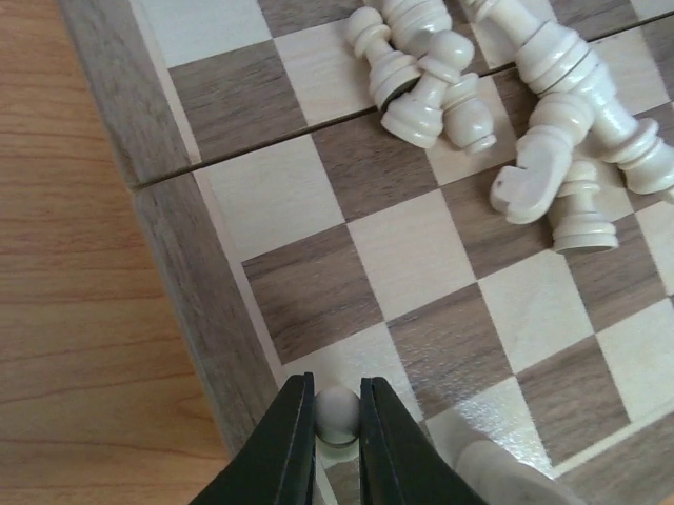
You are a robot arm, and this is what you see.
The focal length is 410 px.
camera range to the surface at (401, 465): 56 mm
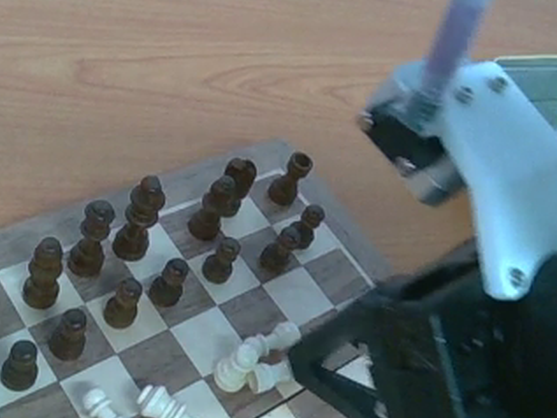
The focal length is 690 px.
camera range to the surface at (72, 385): 292 mm
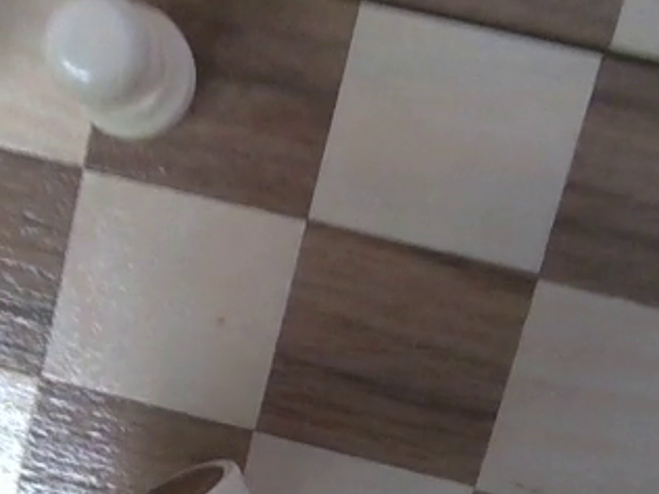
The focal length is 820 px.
camera range to the surface at (290, 26): 107 mm
